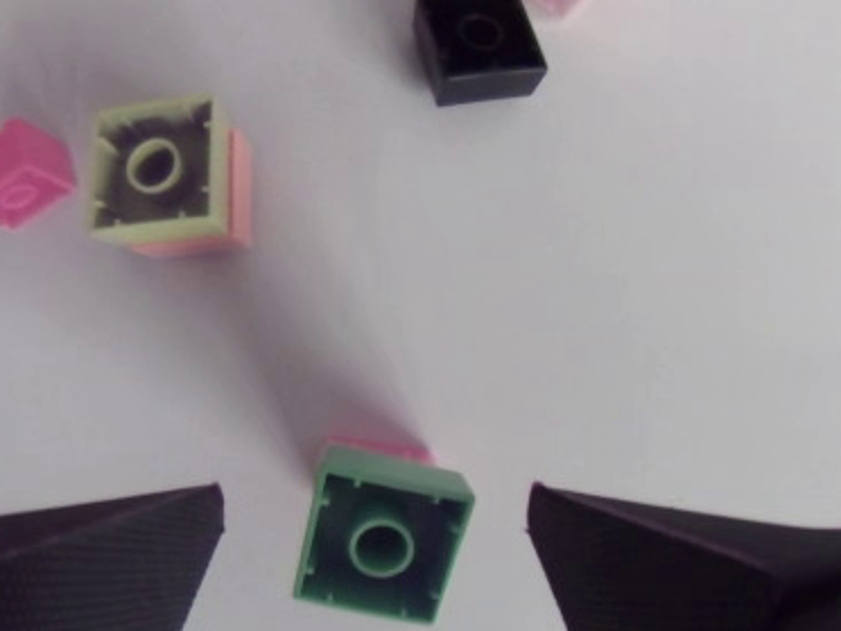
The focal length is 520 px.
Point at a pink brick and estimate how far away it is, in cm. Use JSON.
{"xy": [12, 175], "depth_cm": 11.7}
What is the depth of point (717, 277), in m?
0.151
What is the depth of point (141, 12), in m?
0.141
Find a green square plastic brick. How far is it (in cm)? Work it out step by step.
Pixel: (389, 503)
Opposite edges: (311, 519), (455, 551)
Apparent span = √((455 − 311)² + (551 − 519)²) = 148 px
Real span ≈ 3.1 cm
Distance = focal length × real span ÷ apparent span = 520 × 3.1 ÷ 148 = 10.9 cm
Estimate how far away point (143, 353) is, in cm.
15.0
